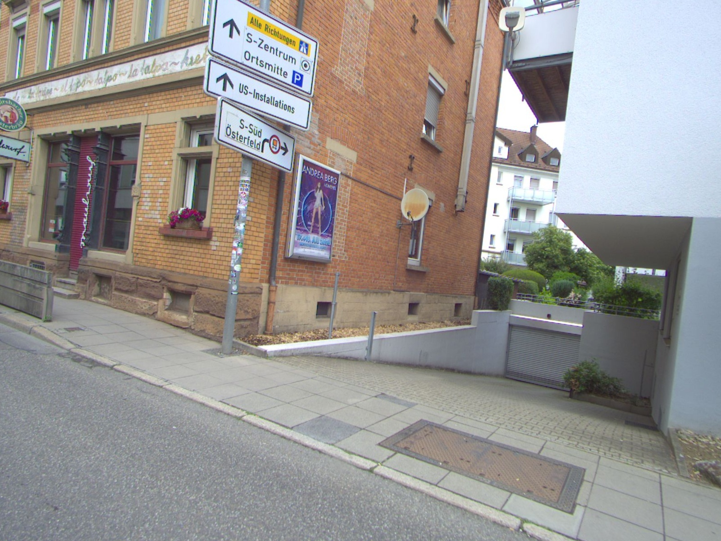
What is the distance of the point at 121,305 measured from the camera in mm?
9212

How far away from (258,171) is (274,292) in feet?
6.72

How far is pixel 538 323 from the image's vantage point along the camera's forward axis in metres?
18.4

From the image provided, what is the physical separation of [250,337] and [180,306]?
1.80 m

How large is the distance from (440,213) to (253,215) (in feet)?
25.7

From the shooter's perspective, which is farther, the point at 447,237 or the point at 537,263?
the point at 537,263

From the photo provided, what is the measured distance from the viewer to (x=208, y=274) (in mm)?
7939

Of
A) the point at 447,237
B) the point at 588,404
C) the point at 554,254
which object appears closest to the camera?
the point at 588,404

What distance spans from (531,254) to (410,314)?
27445 mm

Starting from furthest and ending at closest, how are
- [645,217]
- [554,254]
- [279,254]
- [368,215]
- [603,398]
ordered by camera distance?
[554,254], [603,398], [368,215], [279,254], [645,217]

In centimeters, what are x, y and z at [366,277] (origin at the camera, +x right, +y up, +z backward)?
(15, -16, -1087)

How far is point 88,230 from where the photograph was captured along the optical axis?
10717 millimetres

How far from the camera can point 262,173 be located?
7751mm

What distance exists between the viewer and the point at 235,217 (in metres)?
7.66

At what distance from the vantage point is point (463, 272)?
16315 millimetres

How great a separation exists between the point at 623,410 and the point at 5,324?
45.5 ft

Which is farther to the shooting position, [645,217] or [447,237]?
[447,237]

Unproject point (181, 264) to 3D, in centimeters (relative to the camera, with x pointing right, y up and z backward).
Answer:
(-330, 10, -835)

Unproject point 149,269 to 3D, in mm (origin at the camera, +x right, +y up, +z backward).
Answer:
(-4122, 13, -8861)

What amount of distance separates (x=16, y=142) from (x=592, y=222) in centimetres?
1362

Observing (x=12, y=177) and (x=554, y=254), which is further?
(x=554, y=254)

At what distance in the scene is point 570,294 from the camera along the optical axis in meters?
25.3

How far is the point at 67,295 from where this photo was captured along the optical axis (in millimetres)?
9908
